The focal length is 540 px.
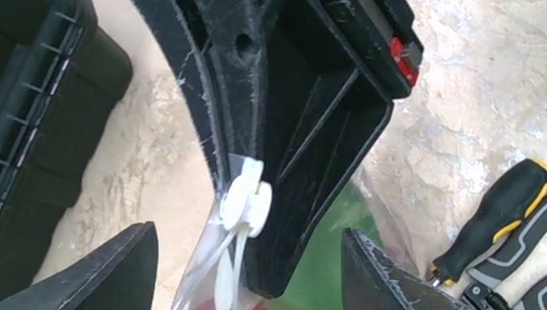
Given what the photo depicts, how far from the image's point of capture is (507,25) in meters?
0.410

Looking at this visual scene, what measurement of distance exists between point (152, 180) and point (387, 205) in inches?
7.83

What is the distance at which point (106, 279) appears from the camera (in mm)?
104

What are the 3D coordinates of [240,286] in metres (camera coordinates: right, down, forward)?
(-0.011, 0.042, 0.172)

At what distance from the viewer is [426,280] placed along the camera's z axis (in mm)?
375

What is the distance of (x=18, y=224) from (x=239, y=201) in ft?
1.051

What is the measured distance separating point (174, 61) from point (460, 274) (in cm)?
26.8

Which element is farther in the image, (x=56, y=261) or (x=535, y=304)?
(x=56, y=261)

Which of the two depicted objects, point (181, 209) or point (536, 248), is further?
point (181, 209)

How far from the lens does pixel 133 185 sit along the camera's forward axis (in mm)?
467

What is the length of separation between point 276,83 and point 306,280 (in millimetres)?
83

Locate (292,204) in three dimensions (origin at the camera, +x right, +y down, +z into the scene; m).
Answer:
(0.006, 0.016, 0.179)

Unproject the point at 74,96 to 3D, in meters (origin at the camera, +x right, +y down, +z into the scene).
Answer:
(-0.159, -0.046, 0.429)

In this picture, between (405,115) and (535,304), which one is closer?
(535,304)

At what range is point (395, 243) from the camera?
387 mm

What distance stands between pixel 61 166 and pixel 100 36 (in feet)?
0.365

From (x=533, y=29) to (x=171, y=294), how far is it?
347 mm

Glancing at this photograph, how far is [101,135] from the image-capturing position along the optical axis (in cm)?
48.6

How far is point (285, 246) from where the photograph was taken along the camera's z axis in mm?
178

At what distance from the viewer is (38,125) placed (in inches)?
14.87

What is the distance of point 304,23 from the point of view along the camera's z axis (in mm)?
166

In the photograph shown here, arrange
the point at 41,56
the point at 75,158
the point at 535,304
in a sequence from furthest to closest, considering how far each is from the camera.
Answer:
the point at 75,158 > the point at 41,56 > the point at 535,304

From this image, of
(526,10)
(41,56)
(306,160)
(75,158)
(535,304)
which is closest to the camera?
(306,160)
